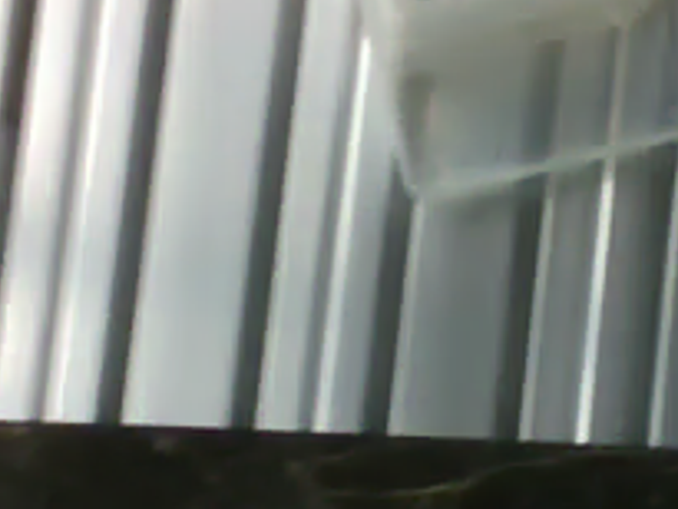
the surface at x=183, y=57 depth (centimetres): 46
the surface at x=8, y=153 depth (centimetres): 46
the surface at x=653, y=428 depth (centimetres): 45
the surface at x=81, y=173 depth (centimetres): 46
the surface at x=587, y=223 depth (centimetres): 46
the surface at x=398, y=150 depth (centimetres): 45
